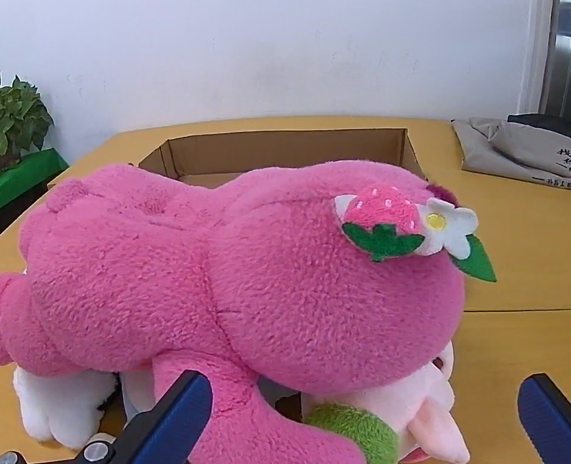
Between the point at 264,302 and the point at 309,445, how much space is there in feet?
0.231

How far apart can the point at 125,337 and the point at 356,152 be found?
1.777 ft

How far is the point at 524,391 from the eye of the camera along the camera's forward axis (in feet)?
0.283

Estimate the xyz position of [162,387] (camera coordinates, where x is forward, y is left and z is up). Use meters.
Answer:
(0.164, 0.064, -0.074)

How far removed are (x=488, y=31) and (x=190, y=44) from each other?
2.822 ft

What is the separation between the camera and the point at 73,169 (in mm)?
919

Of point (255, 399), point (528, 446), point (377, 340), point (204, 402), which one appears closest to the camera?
point (204, 402)

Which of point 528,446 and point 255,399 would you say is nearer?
point 255,399

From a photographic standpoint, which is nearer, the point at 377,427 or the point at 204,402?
the point at 204,402

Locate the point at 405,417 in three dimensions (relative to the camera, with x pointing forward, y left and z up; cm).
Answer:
(18.1, -6.5, -10.6)

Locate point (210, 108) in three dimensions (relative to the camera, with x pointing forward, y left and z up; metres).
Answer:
(1.091, 0.245, 0.383)

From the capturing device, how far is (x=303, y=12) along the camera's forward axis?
0.894 metres

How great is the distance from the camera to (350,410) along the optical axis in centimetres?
18.1

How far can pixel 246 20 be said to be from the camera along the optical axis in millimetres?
929

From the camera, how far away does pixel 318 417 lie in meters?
0.188

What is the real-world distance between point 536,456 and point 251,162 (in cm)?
61.3

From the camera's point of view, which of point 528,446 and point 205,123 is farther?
point 205,123

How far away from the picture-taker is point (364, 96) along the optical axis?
997 millimetres

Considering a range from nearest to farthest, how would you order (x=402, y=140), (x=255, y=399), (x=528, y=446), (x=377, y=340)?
(x=377, y=340), (x=255, y=399), (x=528, y=446), (x=402, y=140)

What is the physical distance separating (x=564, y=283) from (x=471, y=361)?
7.64 inches

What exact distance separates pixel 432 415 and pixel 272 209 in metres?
0.147

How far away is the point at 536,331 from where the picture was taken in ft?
1.001

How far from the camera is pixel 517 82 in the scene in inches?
34.01
